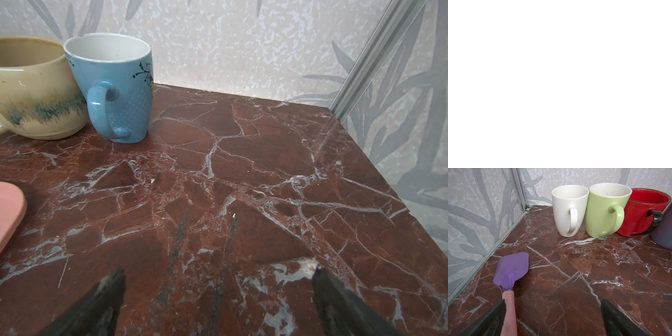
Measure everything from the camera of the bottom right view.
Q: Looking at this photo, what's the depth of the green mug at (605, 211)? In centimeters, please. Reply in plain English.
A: From the viewpoint of this photo, the green mug at (605, 211) is 19.8 centimeters away.
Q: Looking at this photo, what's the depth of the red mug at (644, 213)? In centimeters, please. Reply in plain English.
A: From the viewpoint of this photo, the red mug at (644, 213) is 20.8 centimeters away.
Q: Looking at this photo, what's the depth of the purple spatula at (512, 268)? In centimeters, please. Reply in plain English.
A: From the viewpoint of this photo, the purple spatula at (512, 268) is 17.8 centimeters away.
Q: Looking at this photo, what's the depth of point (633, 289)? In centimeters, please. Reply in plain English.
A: From the viewpoint of this photo, point (633, 289) is 17.7 centimeters away.
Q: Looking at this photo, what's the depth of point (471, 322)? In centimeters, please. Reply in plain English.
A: From the viewpoint of this photo, point (471, 322) is 14.3 centimeters away.
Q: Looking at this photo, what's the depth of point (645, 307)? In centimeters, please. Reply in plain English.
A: From the viewpoint of this photo, point (645, 307) is 15.9 centimeters away.
